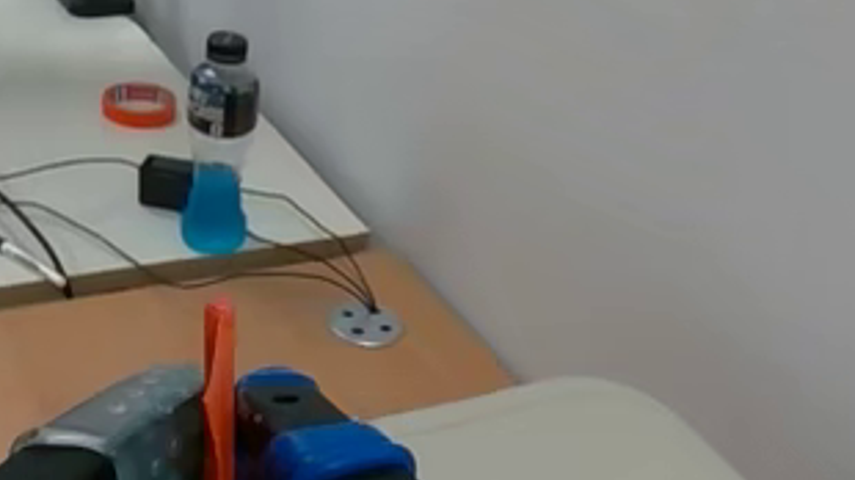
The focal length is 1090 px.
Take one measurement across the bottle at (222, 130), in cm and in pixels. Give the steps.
Real size ≈ 22.5 cm
Opposite edges: (216, 253), (227, 35)
Size in the image = √((227 − 216)² + (253 − 35)²) = 218 px
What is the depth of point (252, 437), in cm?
11.7
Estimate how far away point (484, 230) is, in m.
1.04
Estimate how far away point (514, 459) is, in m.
0.62
